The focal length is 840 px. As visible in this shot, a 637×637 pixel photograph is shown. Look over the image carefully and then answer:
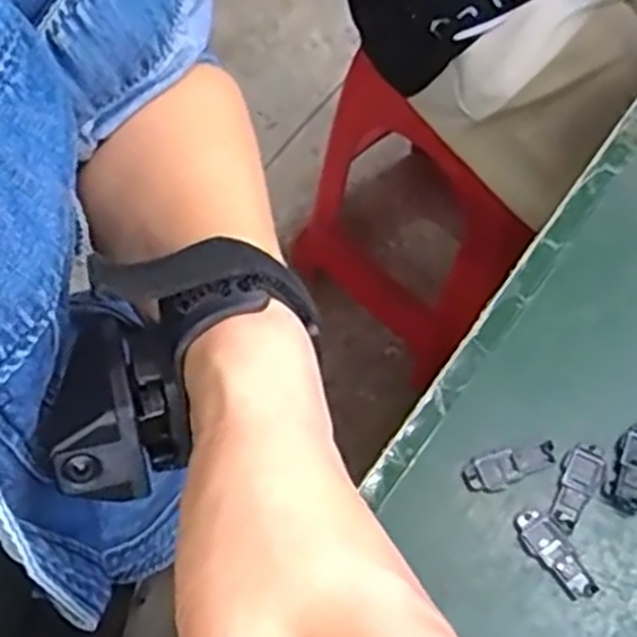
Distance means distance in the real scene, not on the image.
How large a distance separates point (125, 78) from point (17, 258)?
12.0 centimetres

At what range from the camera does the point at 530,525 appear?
342 mm

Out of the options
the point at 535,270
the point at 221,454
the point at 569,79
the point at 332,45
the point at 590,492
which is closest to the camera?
the point at 221,454

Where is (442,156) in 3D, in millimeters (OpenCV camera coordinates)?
(120, -157, 837)

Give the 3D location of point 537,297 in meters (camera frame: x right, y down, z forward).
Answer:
(0.102, -0.009, 0.398)

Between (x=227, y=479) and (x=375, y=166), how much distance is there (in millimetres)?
1164

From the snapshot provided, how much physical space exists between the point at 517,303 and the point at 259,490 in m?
0.230

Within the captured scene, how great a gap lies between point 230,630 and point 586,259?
0.293m

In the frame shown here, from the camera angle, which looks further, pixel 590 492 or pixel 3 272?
pixel 590 492

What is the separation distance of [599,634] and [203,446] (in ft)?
0.652

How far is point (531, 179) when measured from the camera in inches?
29.54

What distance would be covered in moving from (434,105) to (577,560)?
534mm

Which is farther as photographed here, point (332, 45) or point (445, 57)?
point (332, 45)

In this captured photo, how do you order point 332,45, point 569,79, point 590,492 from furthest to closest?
point 332,45 > point 569,79 > point 590,492

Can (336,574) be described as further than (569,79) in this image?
No

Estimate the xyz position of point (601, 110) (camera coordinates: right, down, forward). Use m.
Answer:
(0.234, -0.171, 0.718)

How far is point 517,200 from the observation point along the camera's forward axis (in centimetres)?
76.9

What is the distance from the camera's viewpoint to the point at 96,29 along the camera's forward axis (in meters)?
0.287

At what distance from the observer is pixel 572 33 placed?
2.309ft

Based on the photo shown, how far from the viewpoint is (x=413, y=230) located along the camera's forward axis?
4.280 feet

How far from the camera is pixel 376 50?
0.826 meters

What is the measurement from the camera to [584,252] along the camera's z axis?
1.366ft

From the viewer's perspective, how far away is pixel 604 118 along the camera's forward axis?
2.363 feet
